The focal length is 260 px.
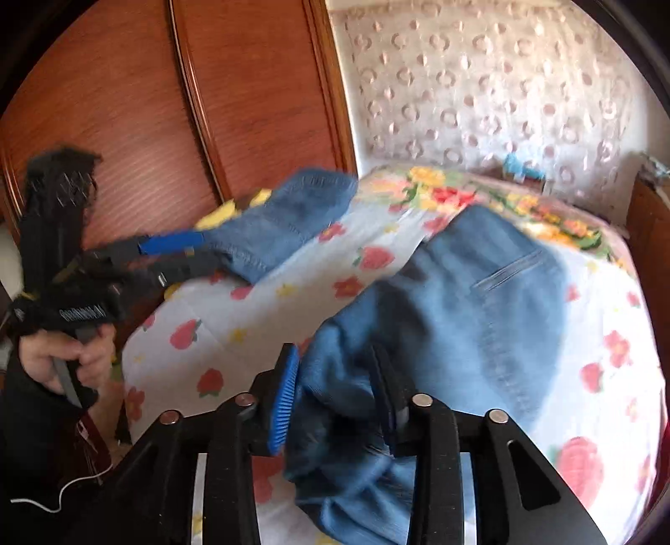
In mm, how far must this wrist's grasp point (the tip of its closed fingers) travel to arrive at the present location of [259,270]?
222

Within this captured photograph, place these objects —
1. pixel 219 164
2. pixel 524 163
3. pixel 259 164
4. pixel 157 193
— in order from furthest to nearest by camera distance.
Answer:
pixel 524 163 → pixel 259 164 → pixel 219 164 → pixel 157 193

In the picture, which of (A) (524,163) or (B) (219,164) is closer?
(B) (219,164)

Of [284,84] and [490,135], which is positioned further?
[490,135]

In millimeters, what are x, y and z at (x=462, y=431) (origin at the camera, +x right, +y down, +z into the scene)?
(39, 43, 66)

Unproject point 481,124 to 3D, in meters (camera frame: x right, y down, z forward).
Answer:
(1.073, -1.187, 1.446)

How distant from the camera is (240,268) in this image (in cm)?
31.5

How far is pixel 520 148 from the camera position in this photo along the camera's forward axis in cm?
137.1

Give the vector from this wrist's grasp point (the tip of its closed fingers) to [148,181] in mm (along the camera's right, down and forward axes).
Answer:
(-567, -367, 504)

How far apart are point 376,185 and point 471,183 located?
534mm

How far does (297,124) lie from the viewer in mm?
1045

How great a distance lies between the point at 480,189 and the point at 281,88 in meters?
1.08

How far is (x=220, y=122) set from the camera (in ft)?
2.47

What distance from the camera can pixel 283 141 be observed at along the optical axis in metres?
1.01

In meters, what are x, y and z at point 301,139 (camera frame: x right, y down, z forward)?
(-0.145, -0.686, 1.097)

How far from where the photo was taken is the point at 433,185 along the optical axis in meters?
1.25

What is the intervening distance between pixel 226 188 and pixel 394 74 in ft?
5.52

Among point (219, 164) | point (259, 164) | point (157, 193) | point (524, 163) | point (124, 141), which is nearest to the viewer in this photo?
point (124, 141)

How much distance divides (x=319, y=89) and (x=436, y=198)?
0.79 metres

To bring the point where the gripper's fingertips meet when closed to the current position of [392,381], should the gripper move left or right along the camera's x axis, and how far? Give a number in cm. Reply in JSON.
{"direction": "right", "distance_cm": 2.0}

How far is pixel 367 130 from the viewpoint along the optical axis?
204.4 centimetres

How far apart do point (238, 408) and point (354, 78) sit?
2.45m

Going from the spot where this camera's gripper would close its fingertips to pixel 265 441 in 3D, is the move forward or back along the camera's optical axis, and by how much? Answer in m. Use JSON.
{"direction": "back", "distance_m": 0.064}

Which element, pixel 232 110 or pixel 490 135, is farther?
pixel 490 135

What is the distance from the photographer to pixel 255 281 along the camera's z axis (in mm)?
320

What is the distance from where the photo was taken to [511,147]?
55.66 inches

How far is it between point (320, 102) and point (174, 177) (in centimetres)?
81.6
